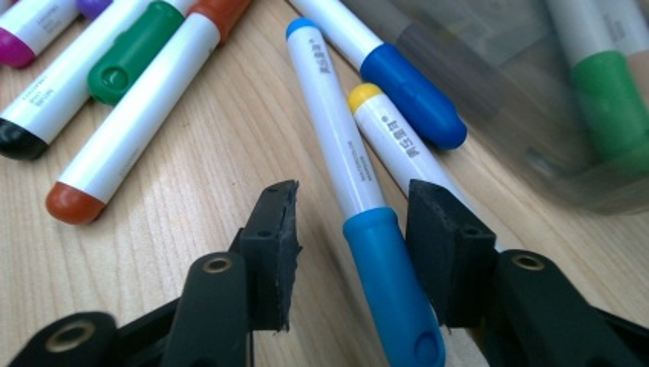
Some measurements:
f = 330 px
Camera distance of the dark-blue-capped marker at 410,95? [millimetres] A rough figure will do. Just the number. 119
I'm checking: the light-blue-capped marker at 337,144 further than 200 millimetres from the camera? no
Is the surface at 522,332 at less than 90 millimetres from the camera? yes
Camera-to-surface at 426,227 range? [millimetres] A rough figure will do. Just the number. 76
